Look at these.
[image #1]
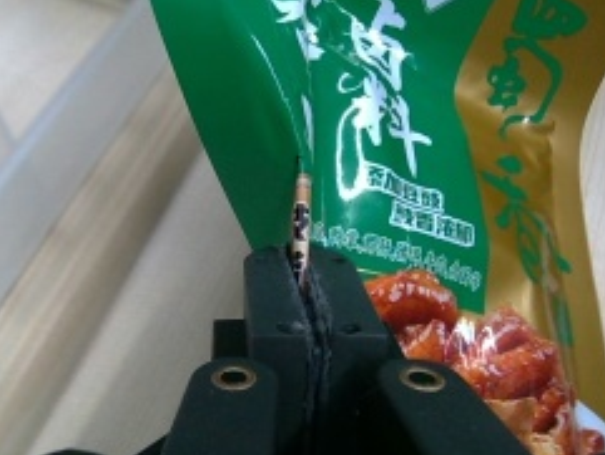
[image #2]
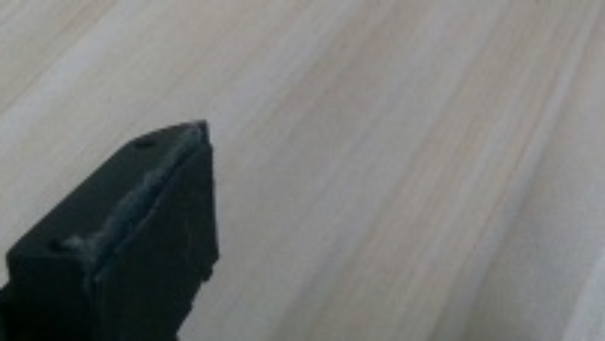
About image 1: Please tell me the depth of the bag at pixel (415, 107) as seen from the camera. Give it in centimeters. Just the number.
14.8
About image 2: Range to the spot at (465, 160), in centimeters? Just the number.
14.7
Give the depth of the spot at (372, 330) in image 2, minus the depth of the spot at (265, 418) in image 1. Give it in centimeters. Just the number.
7.1
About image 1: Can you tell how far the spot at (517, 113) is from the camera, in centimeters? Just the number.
17.2
